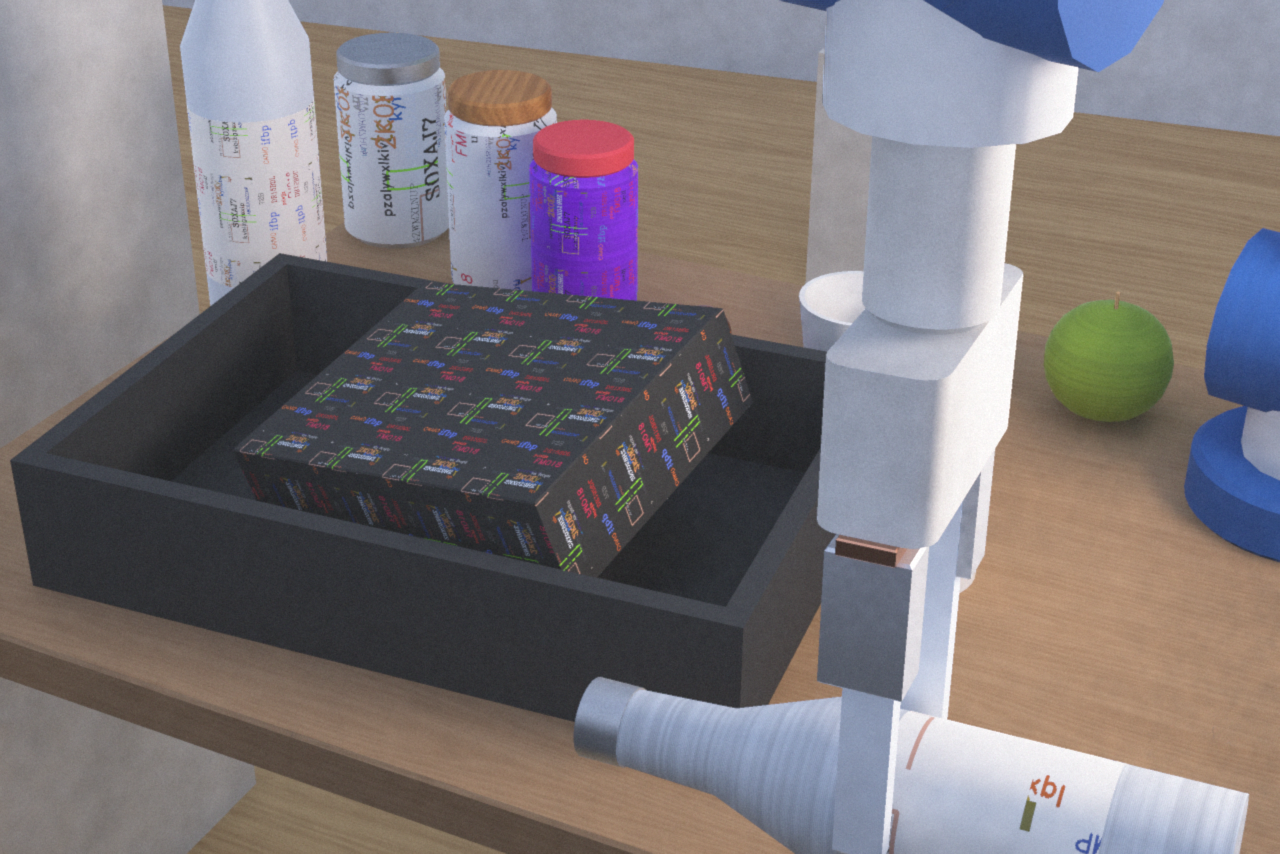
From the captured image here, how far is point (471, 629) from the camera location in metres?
0.886

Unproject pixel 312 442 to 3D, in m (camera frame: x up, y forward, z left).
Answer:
(-0.008, 0.966, 0.165)

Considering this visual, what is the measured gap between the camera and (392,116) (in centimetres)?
128.6

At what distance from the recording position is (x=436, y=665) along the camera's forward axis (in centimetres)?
90.5

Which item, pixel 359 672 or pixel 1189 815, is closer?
pixel 1189 815

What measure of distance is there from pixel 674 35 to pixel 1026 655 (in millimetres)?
2745

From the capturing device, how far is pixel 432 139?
1309 millimetres

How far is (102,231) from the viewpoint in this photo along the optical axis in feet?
4.716

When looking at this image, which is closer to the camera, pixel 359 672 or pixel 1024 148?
pixel 359 672

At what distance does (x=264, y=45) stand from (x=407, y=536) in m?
0.376

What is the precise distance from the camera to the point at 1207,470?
1.027 m

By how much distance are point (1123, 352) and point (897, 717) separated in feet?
1.751

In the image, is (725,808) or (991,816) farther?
(725,808)

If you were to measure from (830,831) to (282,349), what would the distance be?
1.993 ft

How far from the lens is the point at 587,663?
0.870 m

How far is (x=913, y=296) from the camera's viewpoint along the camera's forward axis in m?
0.567

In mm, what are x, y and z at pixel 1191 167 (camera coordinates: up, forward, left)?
(428, 3164, -910)
